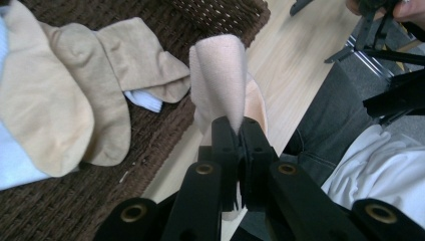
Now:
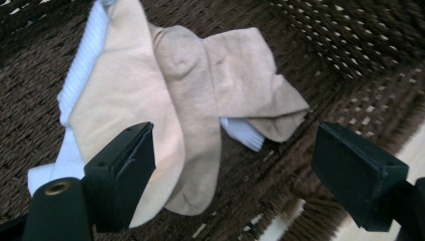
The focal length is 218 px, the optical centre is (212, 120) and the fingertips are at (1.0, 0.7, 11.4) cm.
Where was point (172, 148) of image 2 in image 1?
[84, 119]
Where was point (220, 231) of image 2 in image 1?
[138, 176]
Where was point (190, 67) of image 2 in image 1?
[88, 56]
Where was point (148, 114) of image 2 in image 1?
[60, 96]
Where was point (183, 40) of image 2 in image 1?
[78, 35]
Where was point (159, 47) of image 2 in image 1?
[59, 43]
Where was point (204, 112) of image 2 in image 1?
[110, 89]
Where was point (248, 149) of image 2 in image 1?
[151, 111]
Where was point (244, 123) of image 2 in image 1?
[144, 92]
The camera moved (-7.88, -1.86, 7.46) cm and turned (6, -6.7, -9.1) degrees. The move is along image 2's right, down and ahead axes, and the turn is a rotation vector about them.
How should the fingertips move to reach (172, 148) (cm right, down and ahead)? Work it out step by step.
Match in image 1: (84, 119)
Lens distortion: small
Without the rotation = (84, 119) rotated by (-6, 6.7, 9.1) degrees = (116, 124)
Shift in x = 116 - 172 = -56 px
Pixels from centre = 116 - 212 = -96 px
Depth = (focal length * move right - pixels from centre * move ahead) / shift = (218 * (-7.88) - (-96) * 7.46) / (-56) = (-1717.84 - (-716.16)) / (-56) = -1001.68 / (-56) = 17.9 cm
Right of the camera = (x - centre x) * depth / focal length = (172 - 212) * 17.9 / 218 = -3.3 cm
Down from the camera = (y - centre y) * depth / focal length = (148 - 120) * 17.9 / 218 = 2.3 cm
Offset = (right, down, depth) - fingertips = (-3.3, 2.3, 17.9) - (1.0, 0.7, 11.4) = (-4.3, 1.6, 6.5) cm
Between the fingers? no
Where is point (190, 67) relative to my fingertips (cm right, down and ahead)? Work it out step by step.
Match in image 1: (88, 56)
Lens distortion: small
Without the rotation = (88, 56) rotated by (-6, 6.7, 9.1) degrees = (131, 68)
Shift in x = 131 - 190 = -59 px
Pixels from centre = 131 - 212 = -81 px
Depth = (focal length * move right - pixels from centre * move ahead) / shift = (218 * (-7.88) - (-81) * 7.46) / (-59) = (-1717.84 - (-604.26)) / (-59) = -1113.58 / (-59) = 18.9 cm
Right of the camera = (x - centre x) * depth / focal length = (190 - 212) * 18.9 / 218 = -1.9 cm
Down from the camera = (y - centre y) * depth / focal length = (67 - 120) * 18.9 / 218 = -4.6 cm
Offset = (right, down, depth) - fingertips = (-1.9, -4.6, 18.9) - (1.0, 0.7, 11.4) = (-2.9, -5.3, 7.5) cm
Between the fingers? no
